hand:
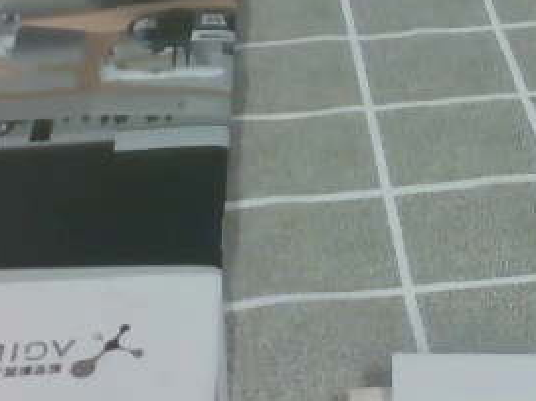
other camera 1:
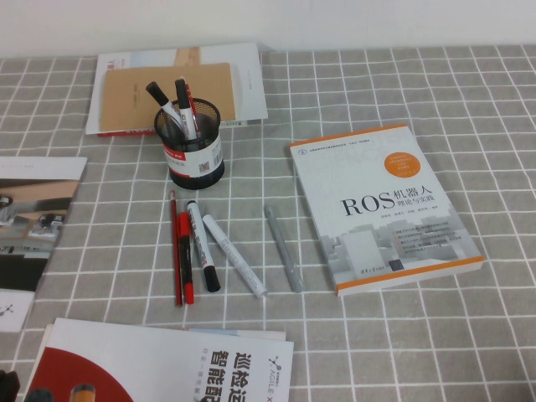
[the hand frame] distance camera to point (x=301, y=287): 12.0 inches
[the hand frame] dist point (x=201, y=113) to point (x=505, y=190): 3.7 inches
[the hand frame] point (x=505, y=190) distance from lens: 12.9 inches
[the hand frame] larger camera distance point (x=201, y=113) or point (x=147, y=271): point (x=201, y=113)
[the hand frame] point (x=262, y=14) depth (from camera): 15.9 inches
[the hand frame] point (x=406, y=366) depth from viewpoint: 10.9 inches
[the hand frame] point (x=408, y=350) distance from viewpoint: 11.3 inches
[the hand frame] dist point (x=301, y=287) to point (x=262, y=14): 5.1 inches
